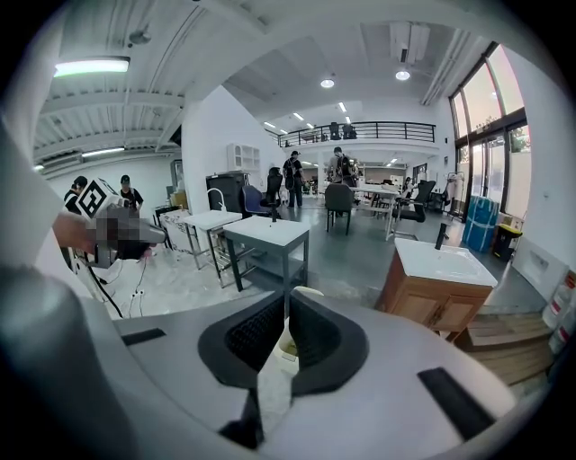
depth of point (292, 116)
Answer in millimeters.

5477 mm

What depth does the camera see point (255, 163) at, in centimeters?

372.7 cm

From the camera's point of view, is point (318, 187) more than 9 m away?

no

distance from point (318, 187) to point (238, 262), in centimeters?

494.7 cm

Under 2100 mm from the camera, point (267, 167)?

no

